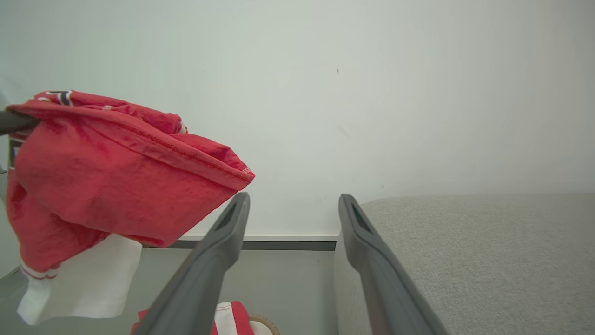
<question>The spot at (345, 82) vs the spot at (493, 231), which is nearer the lens?</question>
<answer>The spot at (493, 231).</answer>
<question>Estimate the camera's range to the spot at (318, 23). Answer in centimetres.</question>
<answer>~55.7 centimetres.</answer>
<question>Distance from the spot at (345, 82) to the spot at (318, 23) in centimetres?</question>
<answer>~15.7 centimetres.</answer>
<question>Of the two, the spot at (406, 33) and the spot at (354, 234), which is closest to the camera?</question>
<answer>The spot at (354, 234).</answer>
<question>distance camera the spot at (463, 18)
Answer in centimetres.</question>
<answer>~52.5 centimetres.</answer>
